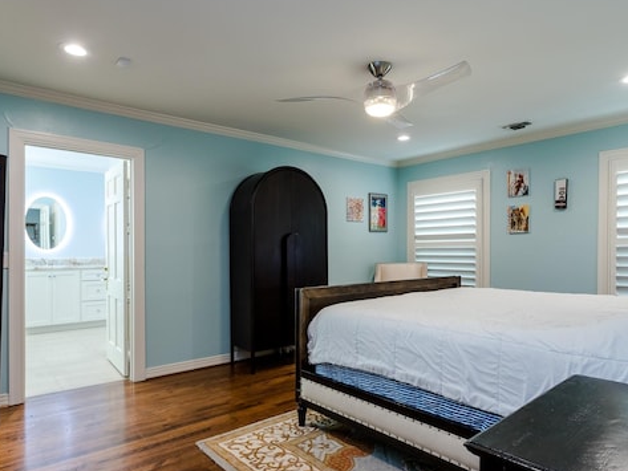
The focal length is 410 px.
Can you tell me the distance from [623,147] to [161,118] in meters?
4.34

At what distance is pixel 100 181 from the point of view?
6.68 meters

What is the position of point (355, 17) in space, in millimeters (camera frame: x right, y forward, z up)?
(220, 2217, 1161)

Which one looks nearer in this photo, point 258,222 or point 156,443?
point 156,443

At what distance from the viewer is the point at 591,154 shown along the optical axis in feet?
13.4

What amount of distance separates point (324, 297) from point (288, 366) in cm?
163

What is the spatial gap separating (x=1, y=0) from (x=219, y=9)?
106 centimetres

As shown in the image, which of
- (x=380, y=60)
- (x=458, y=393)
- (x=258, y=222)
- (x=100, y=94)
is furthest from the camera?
(x=258, y=222)

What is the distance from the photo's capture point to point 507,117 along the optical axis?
13.0 ft

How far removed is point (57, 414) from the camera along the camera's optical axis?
294cm

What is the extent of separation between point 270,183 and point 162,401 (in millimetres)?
2141

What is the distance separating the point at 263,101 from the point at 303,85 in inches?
19.0

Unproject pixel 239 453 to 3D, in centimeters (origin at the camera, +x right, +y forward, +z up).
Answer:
(-43, 234, -125)

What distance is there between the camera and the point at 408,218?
231 inches

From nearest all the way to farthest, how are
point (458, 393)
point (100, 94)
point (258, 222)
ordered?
point (458, 393)
point (100, 94)
point (258, 222)

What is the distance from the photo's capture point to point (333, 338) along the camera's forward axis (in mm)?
2473

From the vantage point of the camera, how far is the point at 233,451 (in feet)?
7.74

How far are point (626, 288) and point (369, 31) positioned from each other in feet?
11.2

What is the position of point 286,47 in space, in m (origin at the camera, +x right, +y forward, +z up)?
(-0.17, 2.54, 1.16)

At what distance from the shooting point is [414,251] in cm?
581

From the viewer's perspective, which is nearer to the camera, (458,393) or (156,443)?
(458,393)

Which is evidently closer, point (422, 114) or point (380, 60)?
point (380, 60)

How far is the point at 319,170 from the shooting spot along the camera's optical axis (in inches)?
202
